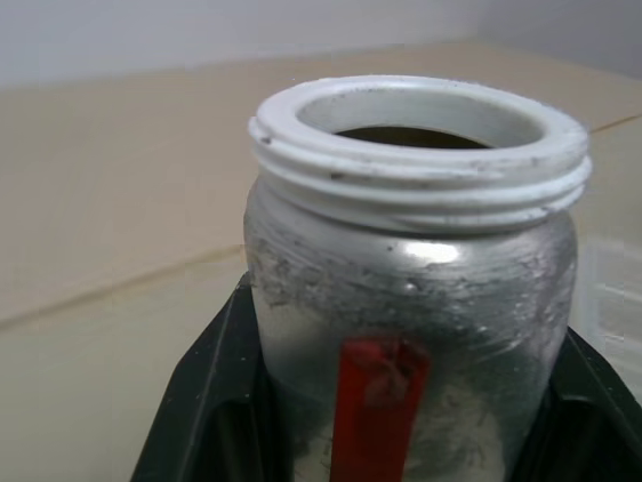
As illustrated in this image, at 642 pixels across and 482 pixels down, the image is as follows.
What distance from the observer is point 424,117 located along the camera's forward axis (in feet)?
0.226

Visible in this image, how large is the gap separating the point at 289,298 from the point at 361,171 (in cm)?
1.8

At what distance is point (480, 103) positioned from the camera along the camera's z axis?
0.065 m

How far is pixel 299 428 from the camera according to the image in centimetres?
6.2

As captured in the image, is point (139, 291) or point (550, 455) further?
point (139, 291)

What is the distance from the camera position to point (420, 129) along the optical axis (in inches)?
2.75

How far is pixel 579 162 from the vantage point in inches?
2.14

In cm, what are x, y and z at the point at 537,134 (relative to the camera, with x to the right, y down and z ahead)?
(2.9, -1.4, 6.0)

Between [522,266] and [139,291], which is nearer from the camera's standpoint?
[522,266]

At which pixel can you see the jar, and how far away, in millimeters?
(411,302), 51 millimeters

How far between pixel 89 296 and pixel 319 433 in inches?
7.43

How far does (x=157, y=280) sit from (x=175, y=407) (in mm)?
179

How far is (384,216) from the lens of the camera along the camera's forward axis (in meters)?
0.051

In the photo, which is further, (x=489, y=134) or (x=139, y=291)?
(x=139, y=291)

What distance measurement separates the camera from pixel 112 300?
21.3cm

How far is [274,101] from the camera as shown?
62mm

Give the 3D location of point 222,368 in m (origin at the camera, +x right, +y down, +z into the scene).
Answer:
(-0.014, 0.018, 0.062)
